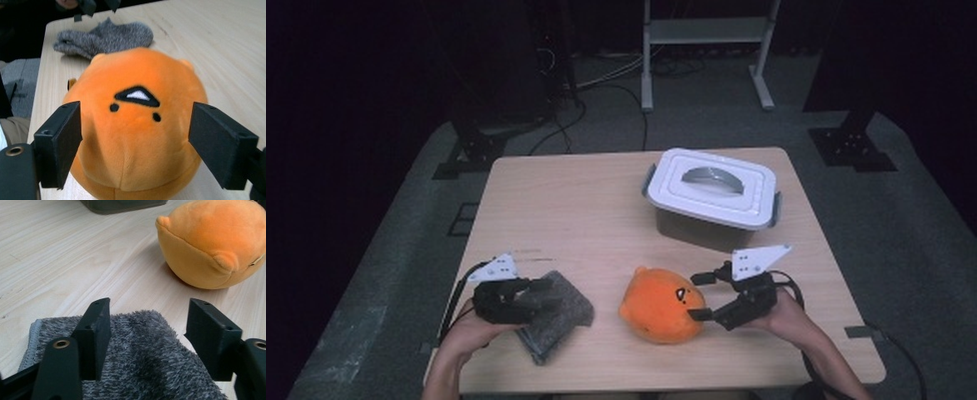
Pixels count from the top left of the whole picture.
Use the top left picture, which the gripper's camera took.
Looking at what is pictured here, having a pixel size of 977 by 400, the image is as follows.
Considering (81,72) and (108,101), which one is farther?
(81,72)

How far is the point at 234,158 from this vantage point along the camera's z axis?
0.223ft

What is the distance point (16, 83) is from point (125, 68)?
152.1 centimetres

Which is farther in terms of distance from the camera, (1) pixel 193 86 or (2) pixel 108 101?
(1) pixel 193 86

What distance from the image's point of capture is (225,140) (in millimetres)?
72

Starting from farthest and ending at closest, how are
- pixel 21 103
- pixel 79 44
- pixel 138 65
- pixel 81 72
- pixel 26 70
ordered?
pixel 26 70 → pixel 21 103 → pixel 81 72 → pixel 79 44 → pixel 138 65

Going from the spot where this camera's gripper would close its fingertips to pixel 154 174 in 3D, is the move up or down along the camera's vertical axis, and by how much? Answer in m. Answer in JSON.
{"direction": "down", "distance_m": 0.035}

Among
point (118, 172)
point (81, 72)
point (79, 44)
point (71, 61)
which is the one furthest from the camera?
point (71, 61)

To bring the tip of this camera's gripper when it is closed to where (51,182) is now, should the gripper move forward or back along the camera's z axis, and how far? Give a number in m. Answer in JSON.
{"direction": "back", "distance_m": 0.047}

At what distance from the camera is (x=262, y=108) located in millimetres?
235

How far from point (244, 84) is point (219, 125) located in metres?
0.230

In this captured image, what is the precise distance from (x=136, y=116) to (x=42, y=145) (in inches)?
2.26

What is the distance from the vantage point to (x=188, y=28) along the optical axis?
398 millimetres

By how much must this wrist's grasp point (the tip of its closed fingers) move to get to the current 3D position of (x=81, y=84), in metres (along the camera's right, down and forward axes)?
(-0.035, -0.017, 0.012)

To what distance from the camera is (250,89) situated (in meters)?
0.260

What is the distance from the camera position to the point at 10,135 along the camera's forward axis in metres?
0.309

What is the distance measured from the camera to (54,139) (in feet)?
0.202

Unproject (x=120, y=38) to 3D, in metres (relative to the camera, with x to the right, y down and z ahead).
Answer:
(-0.023, -0.113, 0.334)

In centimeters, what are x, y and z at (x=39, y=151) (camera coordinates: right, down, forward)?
(-3.4, 1.8, 6.2)

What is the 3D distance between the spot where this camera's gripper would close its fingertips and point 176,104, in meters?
0.032

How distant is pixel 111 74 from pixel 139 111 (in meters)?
0.038

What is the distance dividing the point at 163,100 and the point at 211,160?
4.8 cm

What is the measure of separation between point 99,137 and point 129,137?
18 millimetres

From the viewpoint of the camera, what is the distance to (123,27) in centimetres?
36.2

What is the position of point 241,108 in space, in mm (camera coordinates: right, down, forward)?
(134, 11, 236)

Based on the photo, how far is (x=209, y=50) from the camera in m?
0.334
